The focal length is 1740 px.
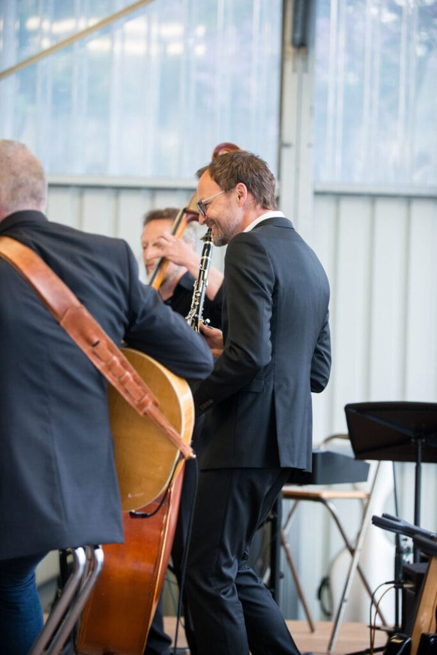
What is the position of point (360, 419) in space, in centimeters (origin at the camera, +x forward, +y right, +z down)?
(593, 48, 31)

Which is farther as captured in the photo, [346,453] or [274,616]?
[346,453]

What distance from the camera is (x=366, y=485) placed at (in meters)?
8.68

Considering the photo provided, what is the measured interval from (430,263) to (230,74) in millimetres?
1574

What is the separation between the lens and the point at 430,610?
171 inches

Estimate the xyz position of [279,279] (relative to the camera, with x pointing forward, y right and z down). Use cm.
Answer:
(467, 16, -13)

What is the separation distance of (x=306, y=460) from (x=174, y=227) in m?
2.26

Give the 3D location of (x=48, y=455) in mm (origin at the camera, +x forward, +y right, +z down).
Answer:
(3557, -347, 260)

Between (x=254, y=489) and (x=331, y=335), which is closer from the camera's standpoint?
(x=254, y=489)

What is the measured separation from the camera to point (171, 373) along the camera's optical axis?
13.4 feet

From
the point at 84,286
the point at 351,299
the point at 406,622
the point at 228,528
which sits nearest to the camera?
the point at 84,286

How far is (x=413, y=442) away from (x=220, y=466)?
5.09 feet

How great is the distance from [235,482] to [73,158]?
561cm

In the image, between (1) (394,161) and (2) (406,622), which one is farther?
(1) (394,161)

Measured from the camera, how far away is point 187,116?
9937mm

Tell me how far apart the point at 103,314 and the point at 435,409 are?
206cm

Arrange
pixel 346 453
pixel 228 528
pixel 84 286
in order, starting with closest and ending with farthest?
pixel 84 286 → pixel 228 528 → pixel 346 453

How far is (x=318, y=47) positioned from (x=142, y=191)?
129 cm

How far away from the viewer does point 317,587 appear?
933cm

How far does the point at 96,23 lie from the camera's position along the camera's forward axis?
9094mm

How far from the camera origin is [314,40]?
32.0ft

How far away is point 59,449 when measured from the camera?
11.8 feet

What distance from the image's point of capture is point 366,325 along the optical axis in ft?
31.6
